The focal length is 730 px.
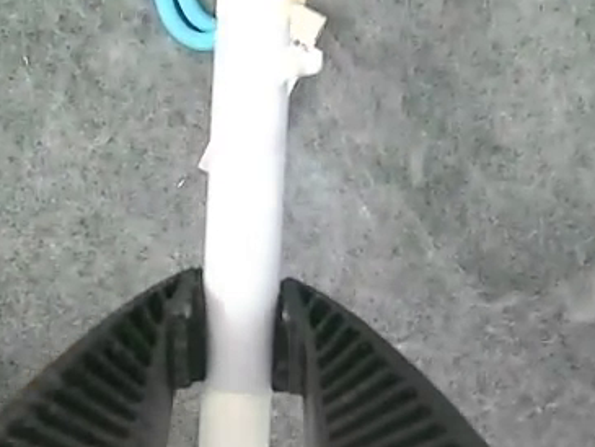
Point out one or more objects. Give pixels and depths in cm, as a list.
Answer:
- white pen (253, 101): 12.2 cm

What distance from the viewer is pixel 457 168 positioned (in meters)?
0.252

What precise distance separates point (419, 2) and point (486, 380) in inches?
5.39

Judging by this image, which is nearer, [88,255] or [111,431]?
[111,431]

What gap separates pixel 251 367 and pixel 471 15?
160mm

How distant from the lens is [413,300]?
261 millimetres

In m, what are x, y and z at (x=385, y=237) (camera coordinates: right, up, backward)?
(0.030, -0.005, -0.255)

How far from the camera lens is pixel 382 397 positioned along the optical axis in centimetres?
10.3

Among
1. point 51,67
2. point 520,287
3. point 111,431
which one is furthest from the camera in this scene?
point 520,287

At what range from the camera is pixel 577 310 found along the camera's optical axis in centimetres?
27.0

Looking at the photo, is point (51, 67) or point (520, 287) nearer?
point (51, 67)

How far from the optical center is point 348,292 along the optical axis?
0.845 ft

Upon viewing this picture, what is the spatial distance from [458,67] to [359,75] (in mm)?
34

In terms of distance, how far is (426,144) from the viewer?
0.249m

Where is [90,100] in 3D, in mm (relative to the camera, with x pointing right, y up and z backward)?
(-66, 39, -233)

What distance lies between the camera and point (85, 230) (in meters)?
0.243

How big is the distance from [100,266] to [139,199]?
0.026 m

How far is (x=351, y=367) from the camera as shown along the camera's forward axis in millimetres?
110
